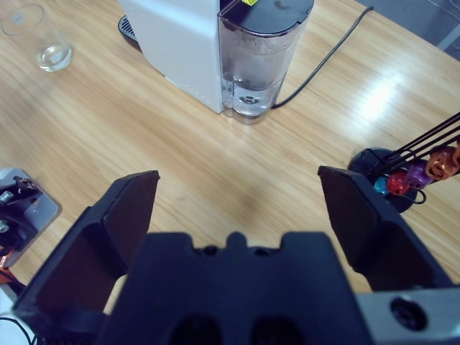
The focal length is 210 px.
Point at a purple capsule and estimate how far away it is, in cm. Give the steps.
Location: (417, 180)
Edges: (413, 164), (422, 188)
Apparent span = √((422 − 413)² + (188 − 164)²) = 26 px
True span ≈ 3.0 cm
Distance from the camera = focal length × true span ÷ apparent span = 210 × 3.0 ÷ 26 = 24.2 cm
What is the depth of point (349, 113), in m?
0.386
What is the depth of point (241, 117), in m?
0.364
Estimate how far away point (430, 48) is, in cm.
43.8
